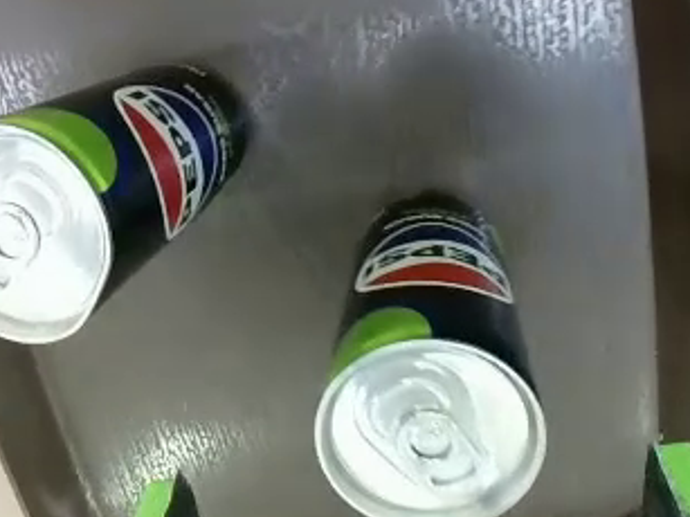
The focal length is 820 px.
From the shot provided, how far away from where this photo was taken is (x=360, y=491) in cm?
18.5

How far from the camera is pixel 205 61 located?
0.911ft

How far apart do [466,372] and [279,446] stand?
0.569 ft

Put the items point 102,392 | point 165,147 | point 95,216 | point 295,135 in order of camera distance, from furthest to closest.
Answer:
1. point 102,392
2. point 295,135
3. point 165,147
4. point 95,216

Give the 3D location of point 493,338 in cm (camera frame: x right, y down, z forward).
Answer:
(3.3, 1.8, 18.1)

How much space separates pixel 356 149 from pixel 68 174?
0.131 metres

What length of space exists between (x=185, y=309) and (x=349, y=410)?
149mm

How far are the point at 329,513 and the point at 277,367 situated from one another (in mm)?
74

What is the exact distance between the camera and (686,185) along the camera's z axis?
26.6cm

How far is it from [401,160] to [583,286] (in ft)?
0.267

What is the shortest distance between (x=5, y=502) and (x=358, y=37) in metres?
0.283

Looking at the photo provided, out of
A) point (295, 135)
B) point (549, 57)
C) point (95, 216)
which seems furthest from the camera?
point (295, 135)

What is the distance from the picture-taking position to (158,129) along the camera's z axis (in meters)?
0.211

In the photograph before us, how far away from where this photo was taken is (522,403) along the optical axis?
17.4 cm

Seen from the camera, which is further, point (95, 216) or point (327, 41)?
point (327, 41)

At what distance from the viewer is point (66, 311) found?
18.1cm

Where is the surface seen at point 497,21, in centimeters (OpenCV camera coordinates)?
(5.1, -7.9, 26.1)

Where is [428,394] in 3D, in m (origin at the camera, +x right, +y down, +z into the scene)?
(0.018, 0.030, 0.176)

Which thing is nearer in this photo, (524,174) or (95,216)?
(95,216)

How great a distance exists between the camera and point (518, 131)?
0.897ft

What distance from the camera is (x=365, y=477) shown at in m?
0.184

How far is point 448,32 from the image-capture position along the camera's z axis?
0.264 metres

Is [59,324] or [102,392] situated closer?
[59,324]
